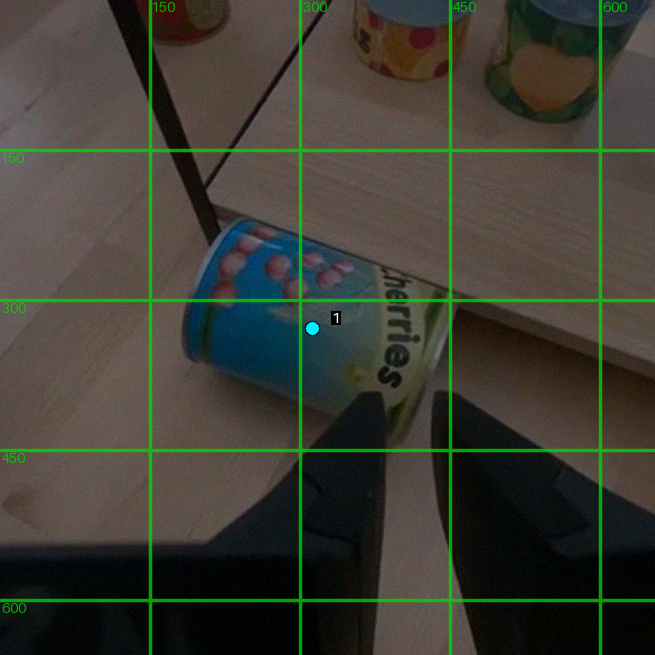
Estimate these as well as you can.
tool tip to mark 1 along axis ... 11.5 cm
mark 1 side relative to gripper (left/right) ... left
